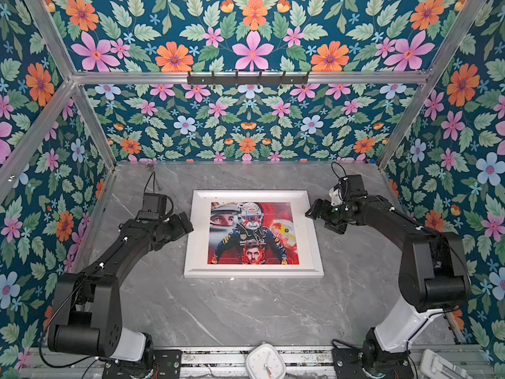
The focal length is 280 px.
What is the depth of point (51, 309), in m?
0.439
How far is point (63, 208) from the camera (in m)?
0.943
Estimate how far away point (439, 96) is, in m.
0.937
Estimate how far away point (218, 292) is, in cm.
87.7
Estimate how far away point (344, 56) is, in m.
0.901
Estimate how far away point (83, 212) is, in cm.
106.2
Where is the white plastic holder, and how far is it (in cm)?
(434, 366), 72.8 cm
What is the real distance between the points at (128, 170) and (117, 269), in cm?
78.4
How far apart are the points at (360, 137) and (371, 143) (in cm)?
6.5
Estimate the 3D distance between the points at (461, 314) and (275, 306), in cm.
55.6
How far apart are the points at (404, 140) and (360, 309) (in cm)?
67.9
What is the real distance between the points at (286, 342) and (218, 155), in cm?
75.8
